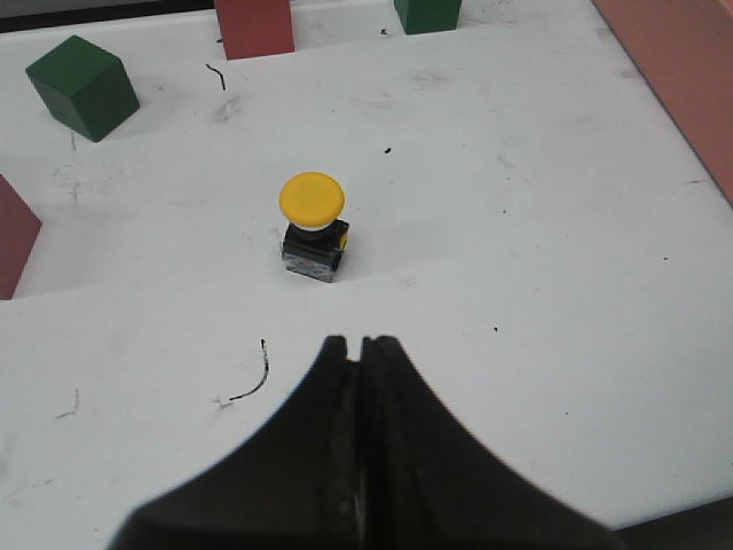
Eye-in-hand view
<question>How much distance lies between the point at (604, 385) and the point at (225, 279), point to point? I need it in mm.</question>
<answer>~255 mm.</answer>
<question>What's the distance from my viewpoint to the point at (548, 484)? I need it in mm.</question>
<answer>~323 mm.</answer>
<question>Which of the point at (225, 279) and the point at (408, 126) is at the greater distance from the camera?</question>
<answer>The point at (408, 126).</answer>
